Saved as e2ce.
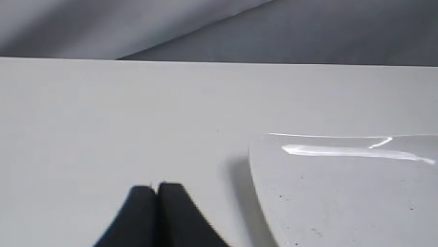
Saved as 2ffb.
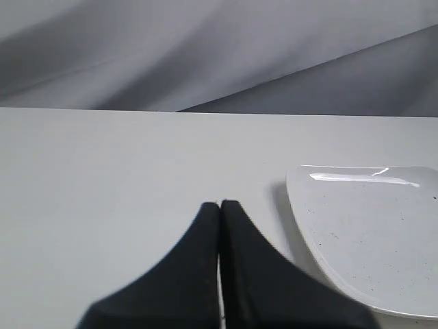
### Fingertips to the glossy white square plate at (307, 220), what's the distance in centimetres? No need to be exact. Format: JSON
{"value_cm": 31}

